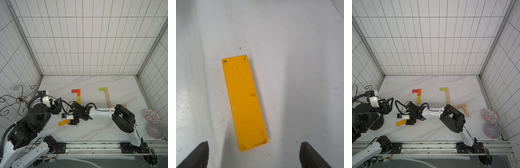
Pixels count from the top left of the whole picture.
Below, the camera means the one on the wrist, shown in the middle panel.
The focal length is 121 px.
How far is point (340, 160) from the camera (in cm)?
13.6
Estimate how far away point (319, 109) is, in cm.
14.9
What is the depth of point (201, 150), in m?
0.083
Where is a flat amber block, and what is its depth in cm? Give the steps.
Pixel: (244, 102)
Opposite edges: (230, 105), (258, 100)
Size in pixels = √((258 - 230)² + (105 - 100)²) = 28 px
True size ≈ 2.8 cm
Depth = focal length · true size / size in pixels = 121 · 2.8 / 28 = 12.1 cm
